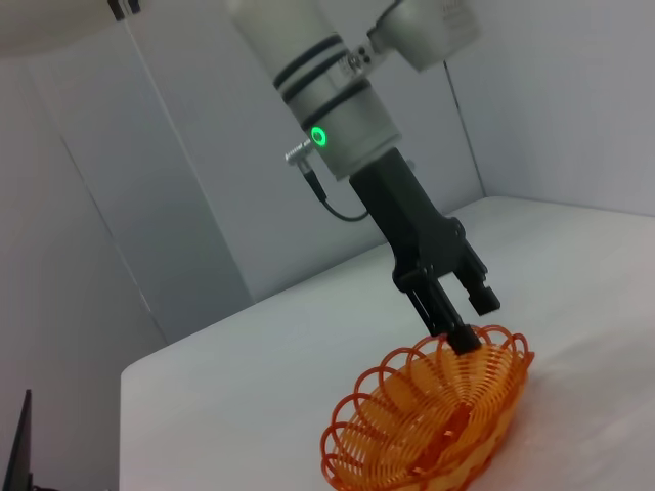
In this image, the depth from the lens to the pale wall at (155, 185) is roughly 1.145 metres.
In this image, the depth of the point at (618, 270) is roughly 0.580 metres.
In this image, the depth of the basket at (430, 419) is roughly 0.462 metres.
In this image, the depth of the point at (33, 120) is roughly 1.078 metres.
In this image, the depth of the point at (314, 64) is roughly 0.392 metres.
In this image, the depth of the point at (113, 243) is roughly 1.160 metres.
